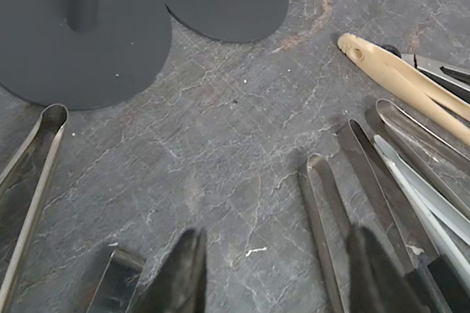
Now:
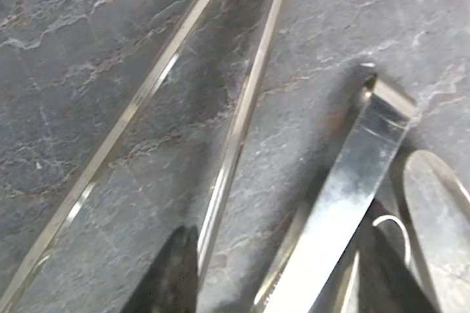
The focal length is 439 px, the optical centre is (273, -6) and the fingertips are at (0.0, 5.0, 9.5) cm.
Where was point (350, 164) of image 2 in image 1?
out of view
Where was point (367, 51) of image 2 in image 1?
[112, 234]
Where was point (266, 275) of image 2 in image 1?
out of view
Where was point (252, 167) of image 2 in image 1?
out of view
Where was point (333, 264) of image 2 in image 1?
out of view
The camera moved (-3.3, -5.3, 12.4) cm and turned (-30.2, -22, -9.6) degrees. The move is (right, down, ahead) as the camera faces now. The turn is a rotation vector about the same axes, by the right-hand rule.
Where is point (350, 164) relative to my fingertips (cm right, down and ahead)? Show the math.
In image 1: out of view, so can't triangulate
Depth by eye ≈ 16.5 cm
Right of the camera ≈ 2.9 cm
Down from the camera ≈ 6.0 cm
From the fingertips = (right, down, depth) - fingertips = (2.9, 6.0, 16.5) - (0.0, 5.0, 9.5) = (2.9, 1.0, 7.0) cm
Would closing now pinch that exact spot? no
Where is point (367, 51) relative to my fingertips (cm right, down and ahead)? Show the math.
In image 1: (112, 234)
Lens distortion: small, but non-square pixels can throw off triangulation
Depth by eye ≈ 19.1 cm
Right of the camera ≈ 4.1 cm
Down from the camera ≈ 2.3 cm
From the fingertips = (right, down, depth) - fingertips = (4.1, 2.3, 19.1) - (0.0, 5.0, 9.5) = (4.1, -2.7, 9.6) cm
Would closing now pinch that exact spot? no
